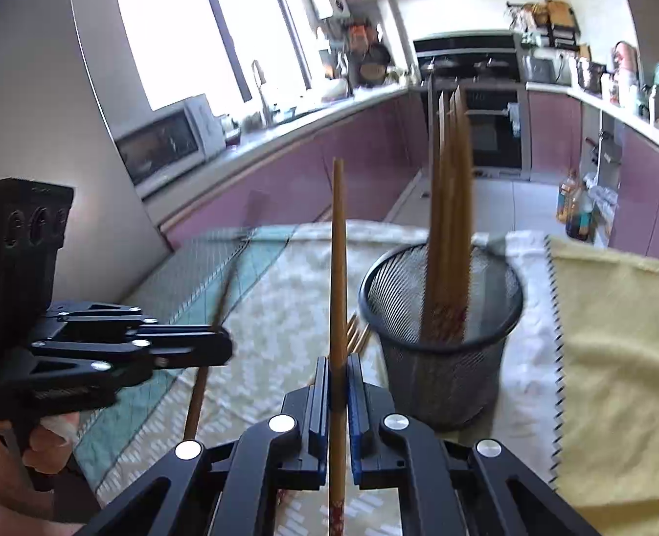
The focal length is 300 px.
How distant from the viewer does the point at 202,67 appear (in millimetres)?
1303

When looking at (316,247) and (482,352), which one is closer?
(482,352)

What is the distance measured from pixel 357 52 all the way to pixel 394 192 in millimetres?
1476

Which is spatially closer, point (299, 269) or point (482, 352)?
point (482, 352)

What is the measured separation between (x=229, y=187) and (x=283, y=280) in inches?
21.26

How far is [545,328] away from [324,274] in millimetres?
243

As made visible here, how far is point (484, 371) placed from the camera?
0.136m

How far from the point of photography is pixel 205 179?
0.724 meters

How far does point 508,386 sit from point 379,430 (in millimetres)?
161

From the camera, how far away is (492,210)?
1713 millimetres

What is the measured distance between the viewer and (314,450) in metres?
0.070

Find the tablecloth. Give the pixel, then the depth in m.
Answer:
(274, 306), 0.329 m

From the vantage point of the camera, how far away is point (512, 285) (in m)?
0.138

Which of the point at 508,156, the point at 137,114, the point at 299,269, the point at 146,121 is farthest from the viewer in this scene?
the point at 508,156

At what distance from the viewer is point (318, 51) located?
187.5 cm

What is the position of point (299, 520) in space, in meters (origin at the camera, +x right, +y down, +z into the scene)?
(-0.021, 0.161, 0.142)

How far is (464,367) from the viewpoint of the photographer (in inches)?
4.98

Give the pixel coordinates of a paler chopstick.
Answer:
(339, 267)

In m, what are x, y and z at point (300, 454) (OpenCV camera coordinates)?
(-0.008, 0.049, 0.069)
